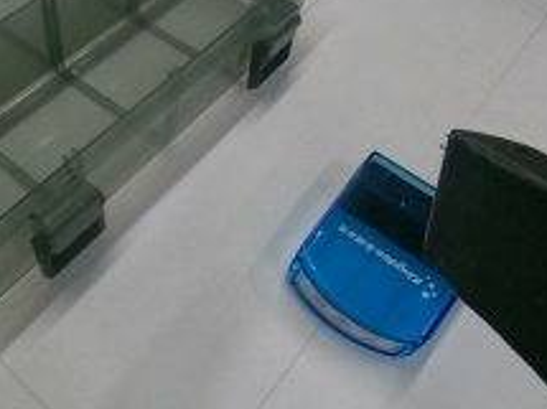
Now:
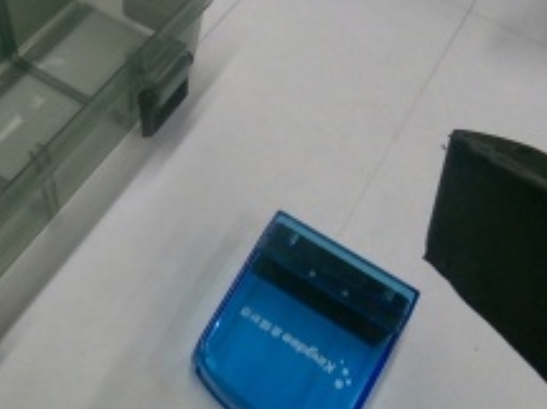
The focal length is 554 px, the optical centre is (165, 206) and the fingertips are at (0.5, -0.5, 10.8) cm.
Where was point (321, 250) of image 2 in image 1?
[411, 186]
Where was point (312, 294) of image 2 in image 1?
[402, 220]
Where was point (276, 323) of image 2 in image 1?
[369, 240]
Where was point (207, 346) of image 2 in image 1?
[307, 254]
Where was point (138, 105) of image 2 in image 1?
[250, 56]
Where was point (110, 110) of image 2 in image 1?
[218, 64]
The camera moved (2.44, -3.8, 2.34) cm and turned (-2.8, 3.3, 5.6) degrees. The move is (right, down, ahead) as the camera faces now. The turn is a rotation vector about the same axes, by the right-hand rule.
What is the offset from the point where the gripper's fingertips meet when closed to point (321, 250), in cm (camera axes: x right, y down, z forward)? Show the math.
Match in image 1: (411, 186)
Lens distortion: small
Corrected for the turn = (411, 186) rotated by (2.8, -3.3, -5.6) degrees = (370, 138)
Parallax in y = 138 - 250 = -112 px
Pixels from centre = 138 - 206 = -68 px
Depth = (focal length · move down - pixels from centre · move ahead) / parallax = (554 · (-3.8) - (-68) · 2.34) / (-112) = (-2105.2 - (-159.12)) / (-112) = -1946.08 / (-112) = 17.4 cm
Right of the camera = (x - centre x) · depth / focal length = (321 - 165) · 17.4 / 554 = 4.9 cm
Down from the camera = (y - centre y) · depth / focal length = (250 - 206) · 17.4 / 554 = 1.4 cm
From the fingertips = (right, down, depth) - fingertips = (4.9, 1.4, 17.4) - (0.5, -0.5, 10.8) = (4.4, 1.9, 6.6) cm
Between the fingers? no
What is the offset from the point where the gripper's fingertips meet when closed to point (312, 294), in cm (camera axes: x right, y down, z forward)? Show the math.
Match in image 1: (402, 220)
Lens distortion: small
Corrected for the turn = (402, 220) rotated by (2.8, -3.3, -5.6) degrees = (364, 172)
Parallax in y = 172 - 294 = -122 px
Pixels from centre = 172 - 206 = -34 px
Depth = (focal length · move down - pixels from centre · move ahead) / parallax = (554 · (-3.8) - (-34) · 2.34) / (-122) = (-2105.2 - (-79.56)) / (-122) = -2025.64 / (-122) = 16.6 cm
Right of the camera = (x - centre x) · depth / focal length = (312 - 165) · 16.6 / 554 = 4.4 cm
Down from the camera = (y - centre y) · depth / focal length = (294 - 206) · 16.6 / 554 = 2.6 cm
From the fingertips = (right, down, depth) - fingertips = (4.4, 2.6, 16.6) - (0.5, -0.5, 10.8) = (3.9, 3.1, 5.8) cm
Between the fingers? no
